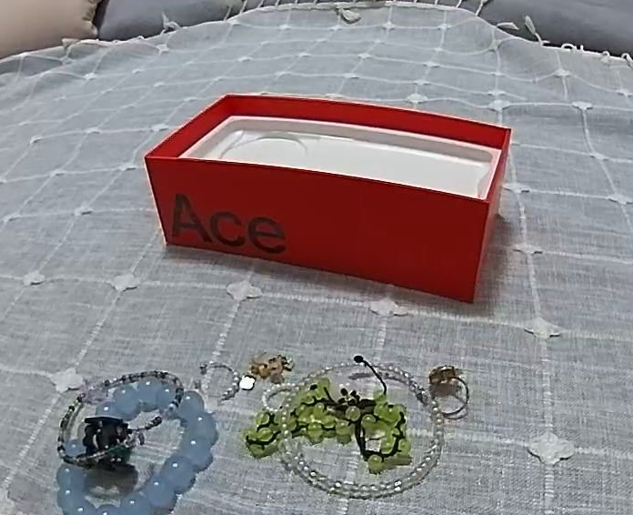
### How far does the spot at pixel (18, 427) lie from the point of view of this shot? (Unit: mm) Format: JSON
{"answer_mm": 224}

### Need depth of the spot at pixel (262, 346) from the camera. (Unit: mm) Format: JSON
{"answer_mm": 251}

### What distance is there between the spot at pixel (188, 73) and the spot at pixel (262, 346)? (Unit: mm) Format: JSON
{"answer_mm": 470}

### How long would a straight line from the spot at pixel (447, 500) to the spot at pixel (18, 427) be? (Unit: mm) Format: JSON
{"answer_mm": 190}

